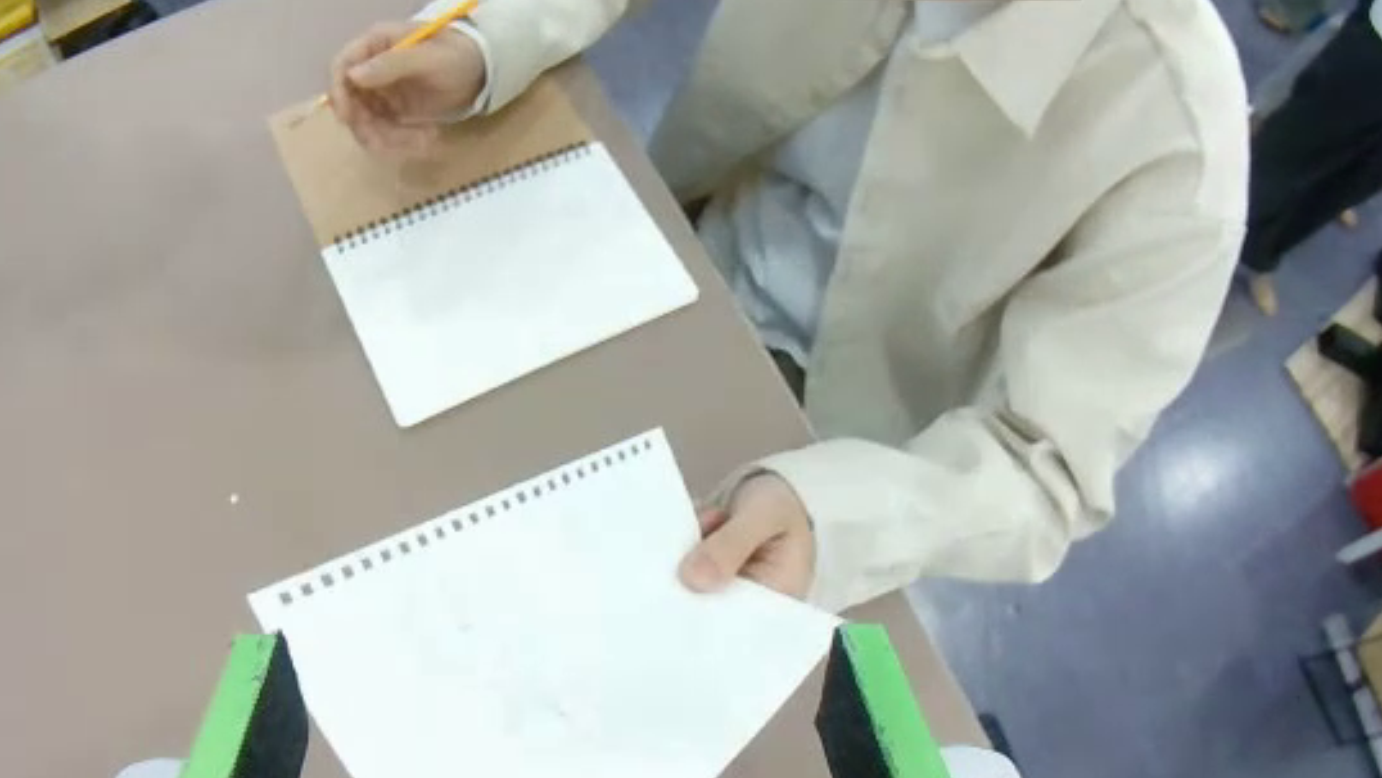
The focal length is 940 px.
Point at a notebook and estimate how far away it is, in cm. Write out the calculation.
Location: (491, 255)
Edge pixels: (333, 275), (608, 154)
Size in pixels = √((608 − 333)² + (275 − 154)²) = 300 px
Actual size ≈ 20.6 cm
Depth = focal length × actual size / size in pixels = 940 × 20.6 / 300 = 64.5 cm
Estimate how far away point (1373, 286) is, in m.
1.86
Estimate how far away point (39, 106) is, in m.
0.62
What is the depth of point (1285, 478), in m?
1.63
